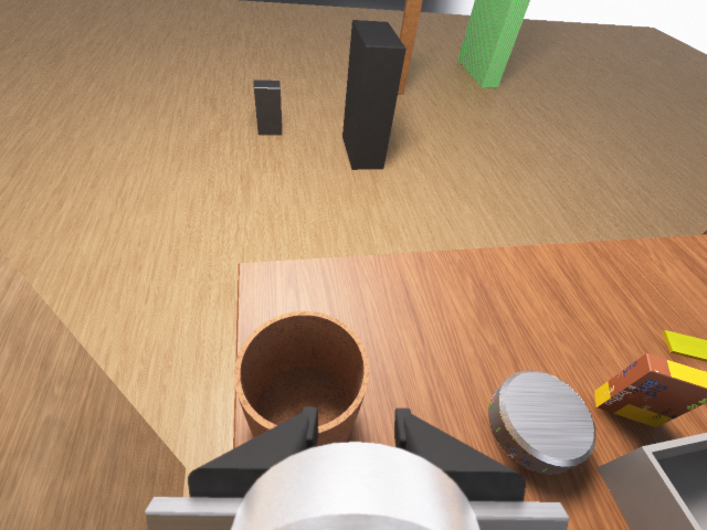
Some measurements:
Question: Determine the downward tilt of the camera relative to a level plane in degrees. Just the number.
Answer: 48

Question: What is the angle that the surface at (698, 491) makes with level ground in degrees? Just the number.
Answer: 0

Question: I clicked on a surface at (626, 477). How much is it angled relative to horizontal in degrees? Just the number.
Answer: 90

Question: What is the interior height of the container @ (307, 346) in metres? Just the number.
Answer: 0.088

